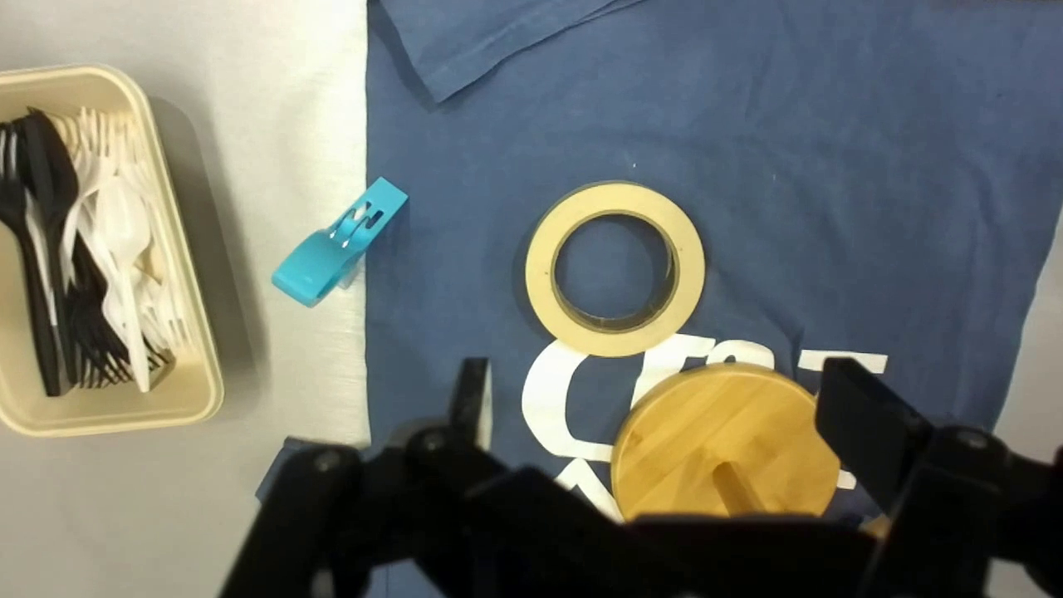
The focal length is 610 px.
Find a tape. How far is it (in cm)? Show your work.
Position in the image: (607, 337)
Edges: (526, 269), (704, 269)
Span in the image = 704 - 526 = 178 px
Physical span ≈ 11.4 cm
Distance = focal length × physical span / span in the image = 610 × 11.4 / 178 = 39.1 cm
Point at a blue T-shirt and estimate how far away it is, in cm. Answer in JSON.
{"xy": [840, 125], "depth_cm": 38.0}
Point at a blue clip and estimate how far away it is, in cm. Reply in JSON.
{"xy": [315, 268], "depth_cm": 31.0}
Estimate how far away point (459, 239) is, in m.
0.405
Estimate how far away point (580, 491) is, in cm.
46.1
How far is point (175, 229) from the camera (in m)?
0.364
